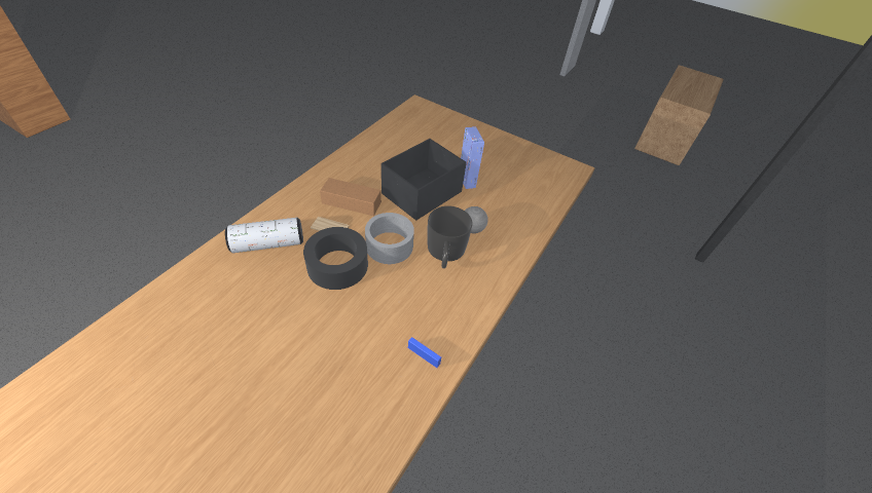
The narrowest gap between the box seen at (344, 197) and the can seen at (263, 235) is 0.087 m.
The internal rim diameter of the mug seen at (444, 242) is 0.081 m.
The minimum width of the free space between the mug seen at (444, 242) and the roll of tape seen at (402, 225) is 0.026 m.
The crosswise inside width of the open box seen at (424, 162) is 0.106 m.
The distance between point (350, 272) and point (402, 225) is 0.160 m.
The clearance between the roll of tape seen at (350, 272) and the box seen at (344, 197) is 0.091 m.
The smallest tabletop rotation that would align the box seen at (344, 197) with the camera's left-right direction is 15°.
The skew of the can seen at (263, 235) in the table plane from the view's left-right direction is 14°.
